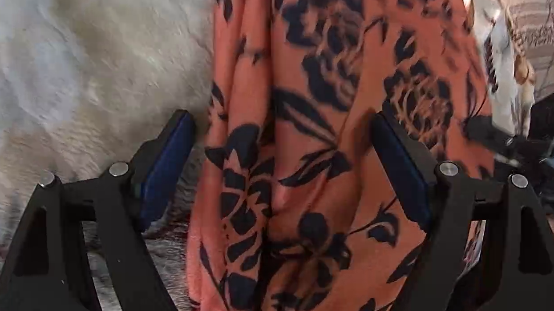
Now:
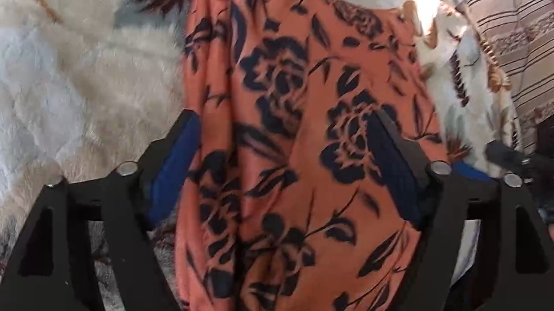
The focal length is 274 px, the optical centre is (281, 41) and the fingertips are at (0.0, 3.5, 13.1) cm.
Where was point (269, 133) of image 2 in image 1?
[316, 103]
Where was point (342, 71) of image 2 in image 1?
[399, 34]
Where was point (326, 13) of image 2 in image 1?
out of view
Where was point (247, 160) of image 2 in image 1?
[285, 137]
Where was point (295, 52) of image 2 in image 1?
[348, 4]
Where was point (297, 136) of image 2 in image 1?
[352, 108]
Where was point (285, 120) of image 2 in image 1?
[338, 86]
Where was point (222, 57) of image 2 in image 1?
[261, 3]
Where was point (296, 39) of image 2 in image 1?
out of view
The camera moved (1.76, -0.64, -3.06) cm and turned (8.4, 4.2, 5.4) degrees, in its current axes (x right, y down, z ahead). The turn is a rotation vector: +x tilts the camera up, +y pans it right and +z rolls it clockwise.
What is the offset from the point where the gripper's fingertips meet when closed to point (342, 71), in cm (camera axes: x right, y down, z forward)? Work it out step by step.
Match in image 1: (399, 34)
Lens distortion: too large to triangulate
Depth by eye ≈ 18.2 cm
Right of the camera = (x - centre x) · depth / focal length = (342 - 281) · 18.2 / 274 = 4.1 cm
Down from the camera = (y - centre y) · depth / focal length = (71 - 41) · 18.2 / 274 = 2.0 cm
Offset = (right, down, depth) - fingertips = (4.1, 2.0, 18.2) - (0.0, 3.5, 13.1) = (4.1, -1.5, 5.1) cm
Would the fingertips close on that exact spot? no
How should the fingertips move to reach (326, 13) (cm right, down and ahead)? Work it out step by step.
Match in image 1: out of view, so can't triangulate
Depth by eye ≈ 21.0 cm
Right of the camera = (x - centre x) · depth / focal length = (326 - 281) · 21.0 / 274 = 3.4 cm
Down from the camera = (y - centre y) · depth / focal length = (13 - 41) · 21.0 / 274 = -2.1 cm
Offset = (right, down, depth) - fingertips = (3.4, -2.1, 21.0) - (0.0, 3.5, 13.1) = (3.4, -5.6, 7.9) cm
Would the fingertips close on that exact spot? no
